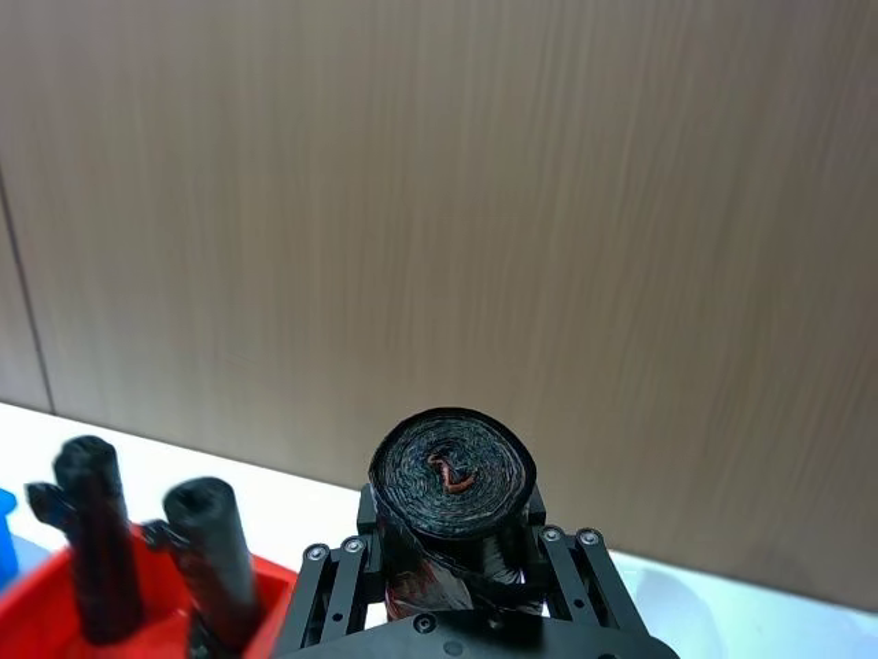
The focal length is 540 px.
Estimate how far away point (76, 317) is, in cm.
58.3
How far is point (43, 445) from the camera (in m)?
0.594
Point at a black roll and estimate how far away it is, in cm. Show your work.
Pixel: (453, 477)
Opposite edges: (378, 515), (526, 507)
Span in pixels = sqrt((526 - 378)^2 + (515 - 507)^2) = 148 px
Physical span: about 3.4 cm
Depth = focal length * physical span / span in pixels = 540 * 3.4 / 148 = 12.4 cm
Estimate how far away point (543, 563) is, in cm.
12.9
